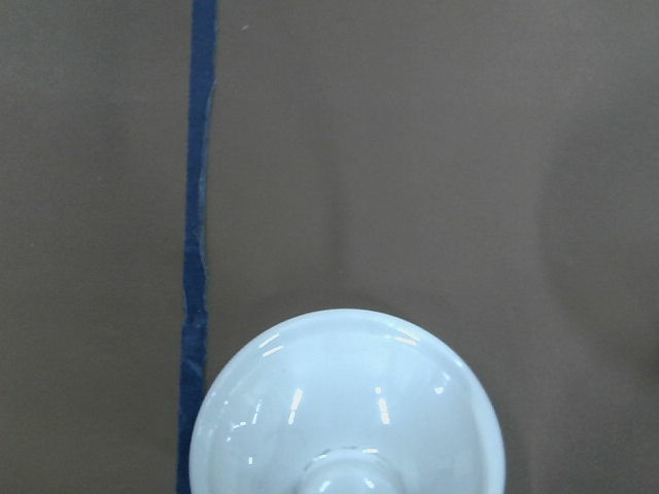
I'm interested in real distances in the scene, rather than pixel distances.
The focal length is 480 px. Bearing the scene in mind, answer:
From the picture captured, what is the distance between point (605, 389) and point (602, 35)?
0.432 ft

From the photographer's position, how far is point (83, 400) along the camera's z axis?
0.584ft

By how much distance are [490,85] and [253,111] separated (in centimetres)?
8.9

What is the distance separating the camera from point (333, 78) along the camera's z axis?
0.178m

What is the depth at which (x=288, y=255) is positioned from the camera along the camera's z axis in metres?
0.177

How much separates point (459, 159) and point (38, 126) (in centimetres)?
15.8

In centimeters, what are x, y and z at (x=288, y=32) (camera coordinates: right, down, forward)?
(-1.5, -8.1, 17.8)

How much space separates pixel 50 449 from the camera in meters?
0.178

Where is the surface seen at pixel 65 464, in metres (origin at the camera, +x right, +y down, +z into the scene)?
(-0.099, 0.081, 0.178)

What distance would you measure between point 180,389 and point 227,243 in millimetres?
57

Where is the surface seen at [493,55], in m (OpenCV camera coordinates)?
(0.061, -0.072, 0.178)

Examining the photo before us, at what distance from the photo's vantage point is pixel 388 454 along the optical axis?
162 millimetres

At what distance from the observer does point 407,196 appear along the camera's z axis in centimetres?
17.7

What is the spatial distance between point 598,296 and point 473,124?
0.260 ft

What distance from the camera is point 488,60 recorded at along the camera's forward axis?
178 mm

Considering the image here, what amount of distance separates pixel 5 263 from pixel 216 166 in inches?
3.46

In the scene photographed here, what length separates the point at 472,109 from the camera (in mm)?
178

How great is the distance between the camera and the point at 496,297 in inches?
6.95
